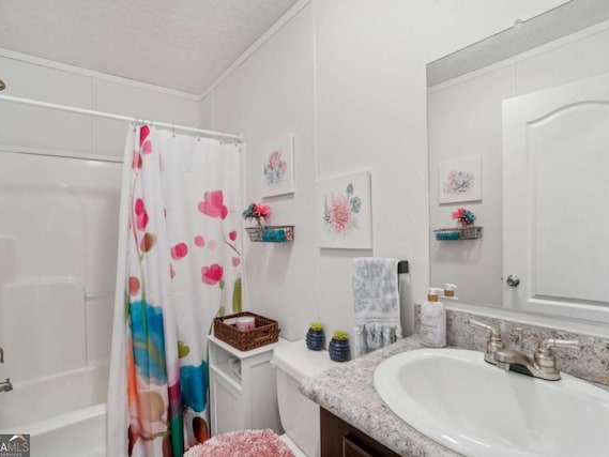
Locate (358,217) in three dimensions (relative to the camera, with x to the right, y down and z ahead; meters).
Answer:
(0.22, -0.04, 1.27)

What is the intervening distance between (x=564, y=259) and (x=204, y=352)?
1784 millimetres

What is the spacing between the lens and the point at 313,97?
1502 mm

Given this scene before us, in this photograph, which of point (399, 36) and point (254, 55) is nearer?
point (399, 36)

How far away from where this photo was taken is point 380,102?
119 cm

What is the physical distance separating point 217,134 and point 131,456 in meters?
1.86

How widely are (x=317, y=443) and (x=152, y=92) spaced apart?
2.63 m

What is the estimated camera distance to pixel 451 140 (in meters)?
0.99

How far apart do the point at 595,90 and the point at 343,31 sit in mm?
968

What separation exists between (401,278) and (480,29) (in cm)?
83

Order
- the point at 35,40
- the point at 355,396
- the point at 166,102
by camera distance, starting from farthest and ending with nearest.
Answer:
the point at 166,102 → the point at 35,40 → the point at 355,396

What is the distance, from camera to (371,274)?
113 centimetres

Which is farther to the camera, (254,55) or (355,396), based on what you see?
(254,55)

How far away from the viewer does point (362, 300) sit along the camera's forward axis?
1.15 metres

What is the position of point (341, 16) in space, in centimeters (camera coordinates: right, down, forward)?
(17, -93, 134)

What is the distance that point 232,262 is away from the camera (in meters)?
1.97

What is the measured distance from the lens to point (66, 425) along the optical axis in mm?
1630

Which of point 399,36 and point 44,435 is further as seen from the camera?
point 44,435

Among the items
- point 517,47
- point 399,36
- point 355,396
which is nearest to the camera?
point 355,396

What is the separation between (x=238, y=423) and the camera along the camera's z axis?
4.86ft

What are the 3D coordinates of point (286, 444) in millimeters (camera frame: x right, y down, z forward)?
(-70, 835, 1175)

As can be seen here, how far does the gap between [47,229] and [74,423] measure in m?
1.20

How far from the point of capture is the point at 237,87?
83.2 inches
